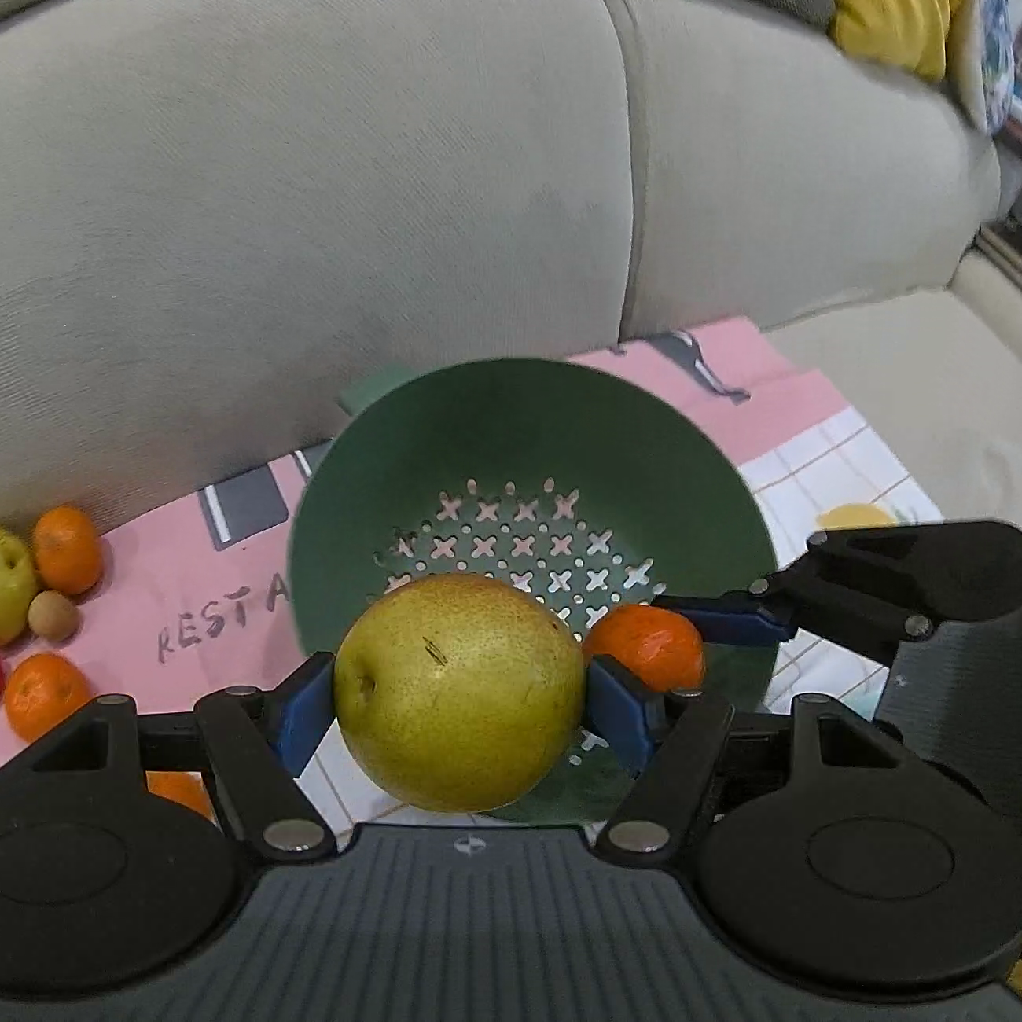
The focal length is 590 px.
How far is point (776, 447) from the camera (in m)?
0.340
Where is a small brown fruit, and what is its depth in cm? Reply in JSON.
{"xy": [52, 614], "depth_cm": 24.0}
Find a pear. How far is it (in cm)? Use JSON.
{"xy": [461, 692], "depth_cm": 11.7}
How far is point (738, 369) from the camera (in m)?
0.377
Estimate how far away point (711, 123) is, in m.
0.337
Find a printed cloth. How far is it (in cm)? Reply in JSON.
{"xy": [812, 409], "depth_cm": 35.4}
